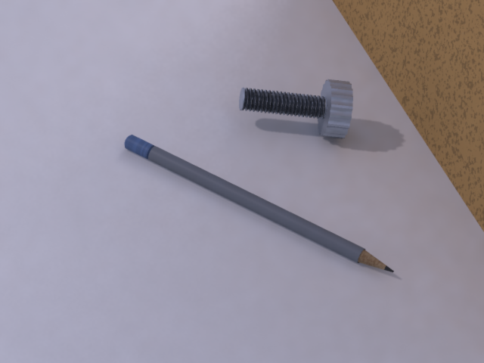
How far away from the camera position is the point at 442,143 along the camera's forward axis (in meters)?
0.80

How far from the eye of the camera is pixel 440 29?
80.0 centimetres

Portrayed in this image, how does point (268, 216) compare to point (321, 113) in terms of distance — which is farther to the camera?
point (321, 113)

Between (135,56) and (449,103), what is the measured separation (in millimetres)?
166

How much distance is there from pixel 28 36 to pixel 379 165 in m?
0.20

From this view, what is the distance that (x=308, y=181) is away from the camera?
770 millimetres

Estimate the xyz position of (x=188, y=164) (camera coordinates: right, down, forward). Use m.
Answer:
(-0.025, -0.008, 0.750)

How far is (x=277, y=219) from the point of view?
732mm

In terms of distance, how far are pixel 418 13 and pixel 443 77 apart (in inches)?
1.72

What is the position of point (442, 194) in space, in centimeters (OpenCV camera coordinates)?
(9.8, 0.6, 78.2)

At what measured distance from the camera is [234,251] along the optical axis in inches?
28.07

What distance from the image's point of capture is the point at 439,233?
0.75 m

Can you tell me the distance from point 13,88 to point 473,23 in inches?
8.91

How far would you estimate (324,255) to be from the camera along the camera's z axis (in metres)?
0.72

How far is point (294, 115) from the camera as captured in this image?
2.622 feet

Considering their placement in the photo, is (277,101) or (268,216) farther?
(277,101)

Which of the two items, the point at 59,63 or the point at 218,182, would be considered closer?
the point at 218,182
